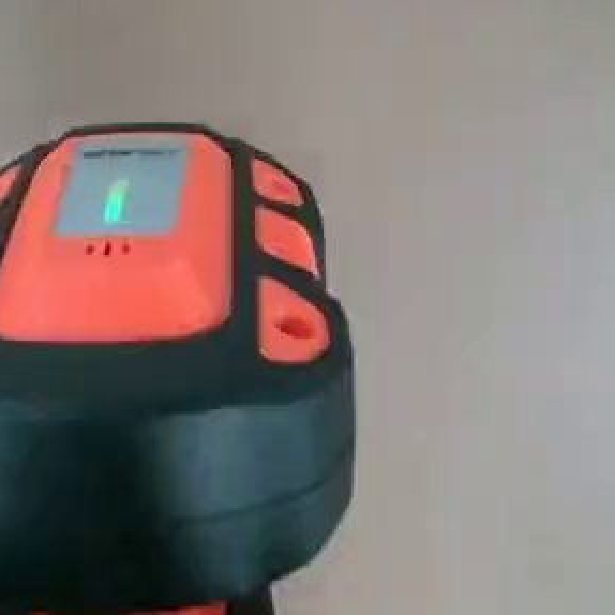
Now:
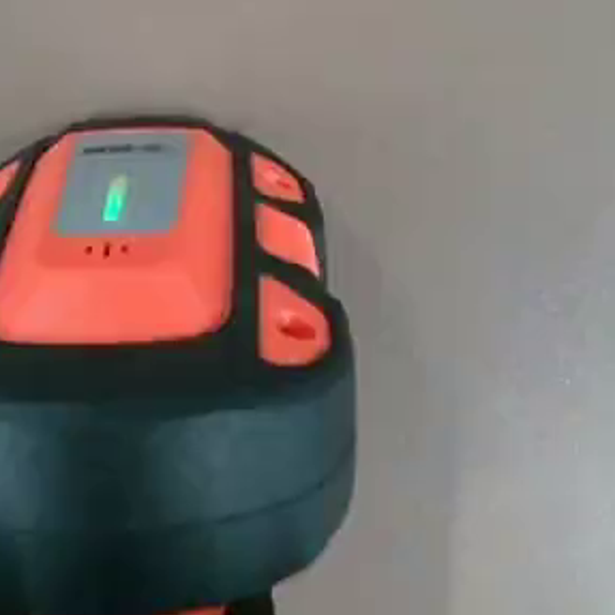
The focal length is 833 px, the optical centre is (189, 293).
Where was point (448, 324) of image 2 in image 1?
[465, 214]
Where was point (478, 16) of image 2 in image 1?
[485, 63]
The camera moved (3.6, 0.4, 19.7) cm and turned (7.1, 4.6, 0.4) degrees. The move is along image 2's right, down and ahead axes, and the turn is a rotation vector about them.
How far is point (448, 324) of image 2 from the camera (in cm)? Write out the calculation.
Same point in image 1: (465, 214)
Lens distortion: small
With the camera's turn undone = (465, 214) rotated by (-7.1, -4.6, -0.4) degrees = (391, 316)
Disparity in x = 391 − 448 = -57 px
Pixels from centre = 391 − 189 = 202 px
Depth = (focal length × move right − pixels from centre × move ahead) ÷ disparity = (833 × 3.6 − 202 × 19.7) ÷ (-57) = (2998.8 − 3979.4) ÷ (-57) = -980.6 ÷ (-57) = 17.2 cm
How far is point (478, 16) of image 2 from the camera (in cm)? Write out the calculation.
Same point in image 1: (485, 63)
Lens distortion: small
With the camera's turn undone = (485, 63) rotated by (-7.1, -4.6, -0.4) degrees = (404, 173)
Disparity in y = 173 − 16 = 157 px
Pixels from centre = 173 − 293 = -120 px
Depth = (focal length × move down − pixels from centre × move ahead) ÷ disparity = (833 × 0.4 − (-120) × 19.7) ÷ 157 = (333.2 − (-2364)) ÷ 157 = 2697.2 ÷ 157 = 17.2 cm
